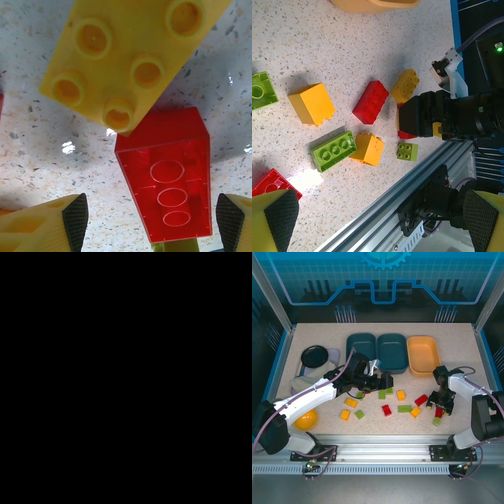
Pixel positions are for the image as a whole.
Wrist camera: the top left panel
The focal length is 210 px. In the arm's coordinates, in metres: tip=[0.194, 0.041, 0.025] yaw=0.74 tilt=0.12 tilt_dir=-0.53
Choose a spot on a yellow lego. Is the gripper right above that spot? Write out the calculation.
Yellow lego: pixel (132, 53)
Spot straight below the gripper: (151, 204)
Error right in the image ≈ -0.004 m
Error up in the image ≈ 0.066 m
Image right, in the arm's axes = (cos(yaw), sin(yaw)) = (cos(0.74), sin(0.74)) = (0.738, 0.674)
Image up, in the arm's axes = (-sin(yaw), cos(yaw)) = (-0.674, 0.738)
Move = error right × image right + error up × image up = -0.004 × (0.738, 0.674) + 0.066 × (-0.674, 0.738) = (-0.047, 0.046) m
Goal = tip + move = (0.194, 0.041) + (-0.047, 0.046) = (0.147, 0.087) m
Length of the move = √((-0.047)² + 0.046²) = 0.066 m
Lined up (within 0.02 m)? 0.066 ≥ 0.02, so no
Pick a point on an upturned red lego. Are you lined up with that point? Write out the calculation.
Upturned red lego: pixel (166, 173)
Spot straight below the gripper: (151, 204)
Error right in the image ≈ 0.006 m
Error up in the image ≈ 0.022 m
Image right, in the arm's axes = (cos(yaw), sin(yaw)) = (cos(0.74), sin(0.74)) = (0.738, 0.674)
Image up, in the arm's axes = (-sin(yaw), cos(yaw)) = (-0.674, 0.738)
Move = error right × image right + error up × image up = 0.006 × (0.738, 0.674) + 0.022 × (-0.674, 0.738) = (-0.010, 0.020) m
Goal = tip + move = (0.194, 0.041) + (-0.010, 0.020) = (0.184, 0.061) m
Length of the move = √((-0.010)² + 0.020²) = 0.022 m
Lined up (within 0.02 m)? 0.022 ≥ 0.02, so no
